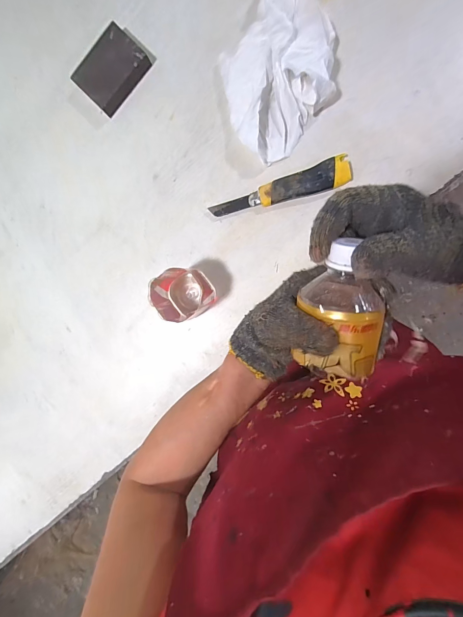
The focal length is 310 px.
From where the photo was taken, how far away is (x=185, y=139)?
1.510 ft

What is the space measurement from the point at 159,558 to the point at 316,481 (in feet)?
0.447

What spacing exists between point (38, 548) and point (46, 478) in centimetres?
154.5

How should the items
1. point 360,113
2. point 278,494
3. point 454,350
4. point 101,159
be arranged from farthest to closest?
point 454,350, point 101,159, point 360,113, point 278,494

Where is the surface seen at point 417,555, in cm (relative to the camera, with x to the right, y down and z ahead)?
(8.7, 11.6, 14.5)

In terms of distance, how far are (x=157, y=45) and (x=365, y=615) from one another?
2.093 feet

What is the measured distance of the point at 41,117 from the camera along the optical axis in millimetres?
485

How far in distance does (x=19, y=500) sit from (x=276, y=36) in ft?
2.681

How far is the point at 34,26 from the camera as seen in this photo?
1.565 feet

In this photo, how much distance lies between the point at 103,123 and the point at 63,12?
0.180 metres

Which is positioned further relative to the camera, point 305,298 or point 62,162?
point 62,162

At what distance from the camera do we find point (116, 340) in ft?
1.617

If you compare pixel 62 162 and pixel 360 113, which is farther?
pixel 62 162

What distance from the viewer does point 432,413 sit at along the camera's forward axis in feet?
0.685

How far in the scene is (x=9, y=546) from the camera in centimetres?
55.3

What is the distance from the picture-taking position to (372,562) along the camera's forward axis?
0.503 ft

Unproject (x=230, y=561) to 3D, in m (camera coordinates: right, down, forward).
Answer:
(-0.001, 0.146, 0.177)

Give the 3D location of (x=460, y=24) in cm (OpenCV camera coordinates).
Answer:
(30.8, -38.2, 41.4)

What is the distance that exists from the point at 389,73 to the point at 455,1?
12.0 centimetres

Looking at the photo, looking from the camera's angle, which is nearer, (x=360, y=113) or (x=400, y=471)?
(x=400, y=471)

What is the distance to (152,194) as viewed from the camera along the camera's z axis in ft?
1.540

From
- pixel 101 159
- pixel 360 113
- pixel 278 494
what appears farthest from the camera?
pixel 101 159

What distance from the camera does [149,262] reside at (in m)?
0.475
